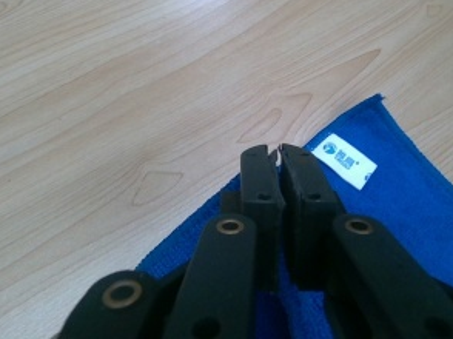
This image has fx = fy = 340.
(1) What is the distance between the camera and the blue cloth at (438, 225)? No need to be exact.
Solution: approx. 0.19 m
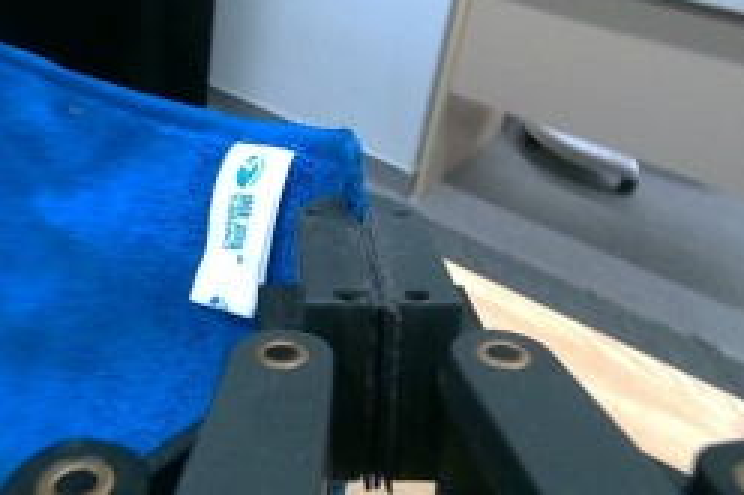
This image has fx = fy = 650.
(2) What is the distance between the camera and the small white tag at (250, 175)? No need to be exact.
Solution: approx. 0.14 m
